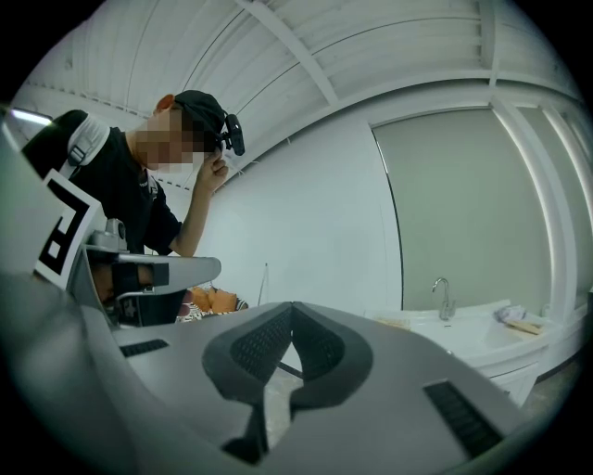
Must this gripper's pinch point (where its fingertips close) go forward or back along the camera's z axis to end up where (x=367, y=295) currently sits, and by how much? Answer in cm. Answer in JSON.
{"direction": "forward", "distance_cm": 73.1}

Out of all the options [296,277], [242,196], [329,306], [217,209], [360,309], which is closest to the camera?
[360,309]

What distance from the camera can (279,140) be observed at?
1618mm

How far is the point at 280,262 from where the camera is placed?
1.347 metres

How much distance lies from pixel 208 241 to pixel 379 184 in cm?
294.6

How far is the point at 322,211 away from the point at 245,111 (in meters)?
1.544

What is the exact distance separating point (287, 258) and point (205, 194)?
40.20 inches

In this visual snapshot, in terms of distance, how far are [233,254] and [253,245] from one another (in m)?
0.485

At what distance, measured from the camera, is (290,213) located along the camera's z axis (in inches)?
54.86

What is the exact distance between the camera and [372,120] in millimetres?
1061

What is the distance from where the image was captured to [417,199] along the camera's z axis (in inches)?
33.32

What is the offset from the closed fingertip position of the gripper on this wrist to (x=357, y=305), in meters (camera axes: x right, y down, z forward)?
(0.444, 0.432, 0.753)

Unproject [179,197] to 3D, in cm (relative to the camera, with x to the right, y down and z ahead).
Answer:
(-292.7, -98.5, 289.9)

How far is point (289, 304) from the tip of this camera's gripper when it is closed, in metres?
0.007

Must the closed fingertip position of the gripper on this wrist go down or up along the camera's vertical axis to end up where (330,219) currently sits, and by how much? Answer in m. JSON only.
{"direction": "up", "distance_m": 0.187}

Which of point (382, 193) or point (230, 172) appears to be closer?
point (382, 193)

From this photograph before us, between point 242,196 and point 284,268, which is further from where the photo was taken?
point 242,196

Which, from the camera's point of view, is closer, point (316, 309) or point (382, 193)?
point (316, 309)

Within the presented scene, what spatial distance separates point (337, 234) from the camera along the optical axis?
1.056 meters

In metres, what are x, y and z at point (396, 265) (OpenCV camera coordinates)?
(0.655, 0.193, 0.769)

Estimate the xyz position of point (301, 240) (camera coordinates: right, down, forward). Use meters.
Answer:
(0.067, 0.045, 1.248)

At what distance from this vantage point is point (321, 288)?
104.8 centimetres

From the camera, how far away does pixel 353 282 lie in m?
0.913

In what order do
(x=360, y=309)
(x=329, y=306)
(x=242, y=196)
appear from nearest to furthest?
(x=360, y=309) < (x=329, y=306) < (x=242, y=196)

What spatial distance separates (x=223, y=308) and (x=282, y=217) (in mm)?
1270

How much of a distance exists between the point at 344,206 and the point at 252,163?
180.0 centimetres

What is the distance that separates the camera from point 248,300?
4.997 ft
